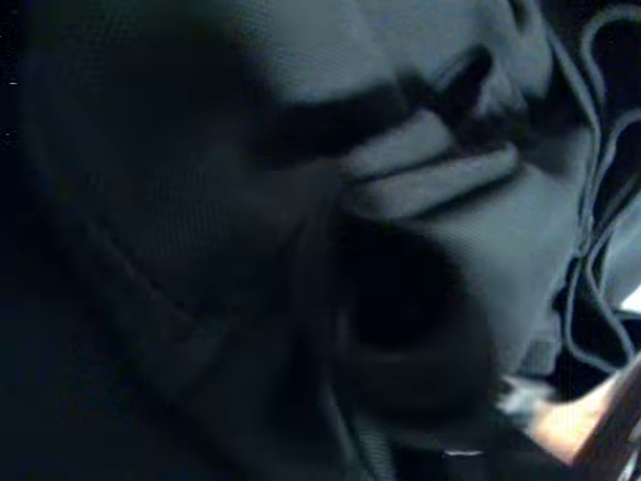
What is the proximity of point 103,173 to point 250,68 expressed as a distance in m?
0.028

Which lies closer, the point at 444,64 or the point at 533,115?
the point at 444,64

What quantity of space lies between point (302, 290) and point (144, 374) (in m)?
0.031

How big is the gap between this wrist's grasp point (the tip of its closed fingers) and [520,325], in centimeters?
5.3

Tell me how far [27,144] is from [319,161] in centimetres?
4.6

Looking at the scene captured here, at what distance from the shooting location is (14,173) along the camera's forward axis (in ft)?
0.217

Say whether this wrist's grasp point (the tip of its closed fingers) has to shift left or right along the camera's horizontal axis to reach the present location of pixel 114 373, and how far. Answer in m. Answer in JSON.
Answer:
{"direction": "left", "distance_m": 0.035}

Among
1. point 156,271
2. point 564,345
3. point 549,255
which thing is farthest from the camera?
point 564,345

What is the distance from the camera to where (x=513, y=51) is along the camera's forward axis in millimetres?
131

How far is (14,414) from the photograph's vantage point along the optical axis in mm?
71

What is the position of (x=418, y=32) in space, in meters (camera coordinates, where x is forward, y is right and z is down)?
(0.109, 0.025, -0.052)

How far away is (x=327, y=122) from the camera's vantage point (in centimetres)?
8.0

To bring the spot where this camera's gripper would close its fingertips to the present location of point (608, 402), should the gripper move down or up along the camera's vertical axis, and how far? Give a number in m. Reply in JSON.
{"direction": "down", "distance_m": 0.116}

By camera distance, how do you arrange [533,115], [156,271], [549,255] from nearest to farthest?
[156,271], [549,255], [533,115]

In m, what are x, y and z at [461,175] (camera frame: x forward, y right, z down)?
(0.091, 0.029, -0.014)

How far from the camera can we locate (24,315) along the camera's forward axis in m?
0.070

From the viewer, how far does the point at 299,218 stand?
2.98 inches

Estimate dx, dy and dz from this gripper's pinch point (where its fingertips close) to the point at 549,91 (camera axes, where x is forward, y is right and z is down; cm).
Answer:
(4.7, 7.6, -8.3)

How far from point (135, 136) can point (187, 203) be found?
0.013m

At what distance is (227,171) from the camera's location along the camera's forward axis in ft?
0.234

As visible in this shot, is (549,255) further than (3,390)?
Yes

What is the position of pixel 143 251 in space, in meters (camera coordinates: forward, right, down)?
(0.067, -0.027, 0.002)

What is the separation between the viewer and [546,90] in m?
0.141

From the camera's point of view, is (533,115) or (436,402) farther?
(533,115)

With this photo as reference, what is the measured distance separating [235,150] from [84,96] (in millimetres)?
23

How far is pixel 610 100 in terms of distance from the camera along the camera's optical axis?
15.7 cm
